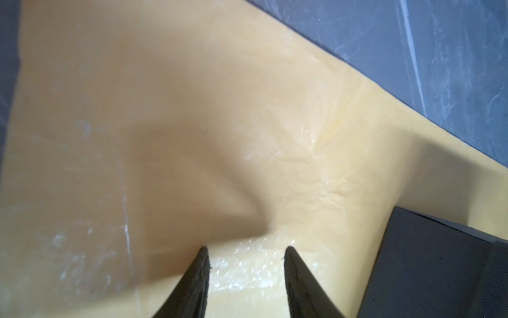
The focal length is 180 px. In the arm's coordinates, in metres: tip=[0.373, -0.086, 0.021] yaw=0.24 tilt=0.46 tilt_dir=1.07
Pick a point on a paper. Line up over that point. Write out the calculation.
Paper: pixel (193, 130)
Where the gripper would land: (240, 246)
Gap right in the picture ≈ -0.024 m
Gap up in the picture ≈ 0.062 m
Picture right, in the arm's axes = (cos(yaw), sin(yaw)) = (cos(0.24), sin(0.24)) = (0.971, 0.238)
Picture up, in the arm's axes = (-sin(yaw), cos(yaw)) = (-0.238, 0.971)
Move = gap right · picture right + gap up · picture up = -0.024 · (0.971, 0.238) + 0.062 · (-0.238, 0.971) = (-0.038, 0.054) m
New position = tip + move = (0.373, -0.086) + (-0.038, 0.054) = (0.335, -0.032) m
Distance to move = √((-0.038)² + 0.054²) = 0.066 m
Lined up before the move (within 0.02 m)? 0.066 ≥ 0.02, so no
